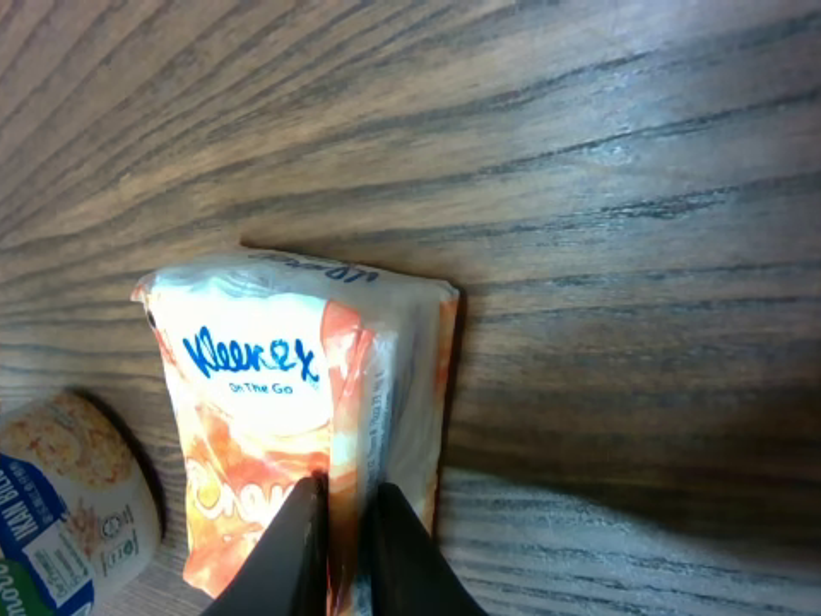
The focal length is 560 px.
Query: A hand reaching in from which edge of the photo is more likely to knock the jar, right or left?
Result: left
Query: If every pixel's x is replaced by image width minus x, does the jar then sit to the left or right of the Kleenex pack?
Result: right
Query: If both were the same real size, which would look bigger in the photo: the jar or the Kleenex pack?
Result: the Kleenex pack
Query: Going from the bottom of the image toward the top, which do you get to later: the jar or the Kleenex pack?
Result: the Kleenex pack
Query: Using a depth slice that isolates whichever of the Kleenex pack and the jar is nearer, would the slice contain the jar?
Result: no
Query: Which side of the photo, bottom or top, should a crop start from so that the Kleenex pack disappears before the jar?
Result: top
